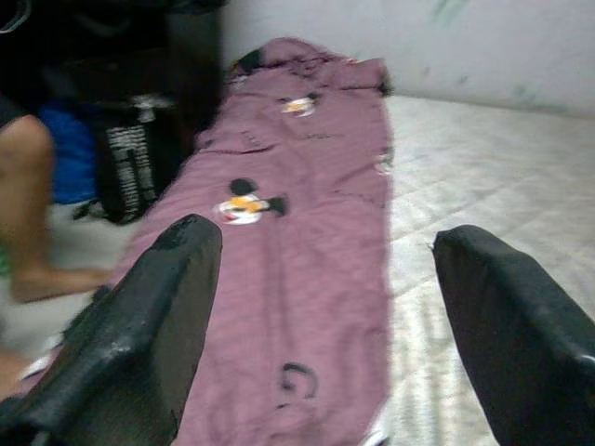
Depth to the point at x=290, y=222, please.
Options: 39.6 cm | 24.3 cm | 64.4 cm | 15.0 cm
64.4 cm
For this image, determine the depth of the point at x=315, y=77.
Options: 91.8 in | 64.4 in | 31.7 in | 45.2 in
45.2 in
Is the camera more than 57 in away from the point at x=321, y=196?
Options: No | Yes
No
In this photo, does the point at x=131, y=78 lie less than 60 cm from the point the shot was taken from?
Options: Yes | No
No
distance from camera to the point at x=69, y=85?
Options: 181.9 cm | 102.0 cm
102.0 cm
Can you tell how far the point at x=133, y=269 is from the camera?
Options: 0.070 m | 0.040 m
0.070 m
